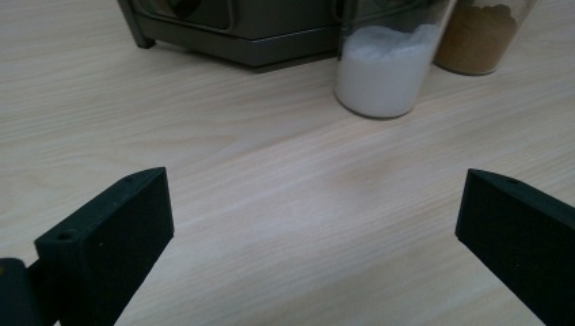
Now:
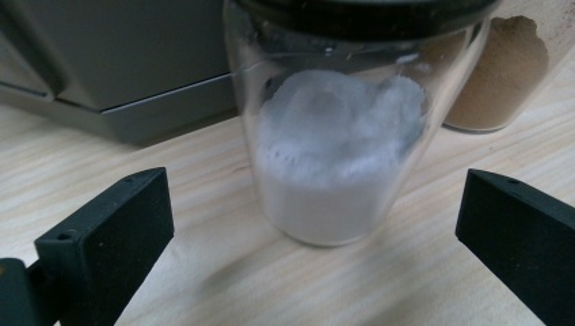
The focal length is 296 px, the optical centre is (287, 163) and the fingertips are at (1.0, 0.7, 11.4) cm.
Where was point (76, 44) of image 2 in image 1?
out of view
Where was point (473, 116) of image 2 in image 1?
[468, 62]
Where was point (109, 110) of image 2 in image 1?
[256, 40]
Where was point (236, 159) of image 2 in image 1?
[320, 81]
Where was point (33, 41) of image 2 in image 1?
out of view
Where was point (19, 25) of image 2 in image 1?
out of view
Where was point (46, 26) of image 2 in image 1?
out of view
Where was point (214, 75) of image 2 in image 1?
[317, 26]
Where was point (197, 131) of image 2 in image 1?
[296, 66]
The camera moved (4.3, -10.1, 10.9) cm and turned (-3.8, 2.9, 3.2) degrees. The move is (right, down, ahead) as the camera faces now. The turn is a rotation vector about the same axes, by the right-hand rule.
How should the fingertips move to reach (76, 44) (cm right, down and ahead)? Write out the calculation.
In image 1: out of view, so can't triangulate
Depth ≈ 12.9 cm
Right of the camera ≈ -9.3 cm
Down from the camera ≈ -5.3 cm
Offset = (right, down, depth) - fingertips = (-9.3, -5.3, 12.9) - (1.0, 0.7, 11.4) = (-10.3, -6.0, 1.5) cm
Is that point where the fingertips would close? no
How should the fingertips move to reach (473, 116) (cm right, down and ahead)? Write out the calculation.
In image 1: (468, 62)
Lens distortion: small
Corrected for the turn = (468, 62) rotated by (3.8, -2.9, -3.2) degrees = (446, 33)
Shift in y = 33 - 116 = -83 px
Pixels from centre = 33 - 163 = -130 px
Depth = (focal length × move down - pixels from centre × move ahead) / shift = (296 × (-10.1) - (-130) × 10.9) / (-83) = (-2989.6 - (-1417)) / (-83) = -1572.6 / (-83) = 18.9 cm
Right of the camera = (x - centre x) × depth / focal length = (473 - 287) × 18.9 / 296 = 11.9 cm
Down from the camera = (y - centre y) × depth / focal length = (116 - 163) × 18.9 / 296 = -3.0 cm
Offset = (right, down, depth) - fingertips = (11.9, -3.0, 18.9) - (1.0, 0.7, 11.4) = (10.9, -3.7, 7.5) cm
Is that point where the fingertips would close? no
